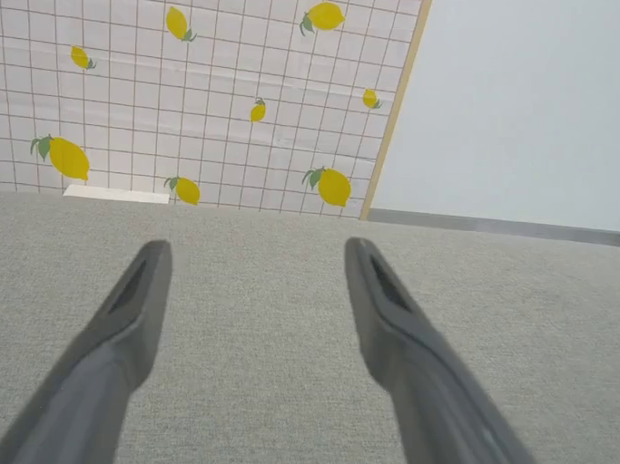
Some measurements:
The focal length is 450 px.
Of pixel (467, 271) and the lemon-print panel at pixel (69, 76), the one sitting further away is the lemon-print panel at pixel (69, 76).
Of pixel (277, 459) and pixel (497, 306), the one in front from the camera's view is pixel (277, 459).
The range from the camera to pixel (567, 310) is 42.6 cm.
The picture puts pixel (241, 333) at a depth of 29.8 cm.
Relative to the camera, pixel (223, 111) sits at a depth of 88.4 cm.
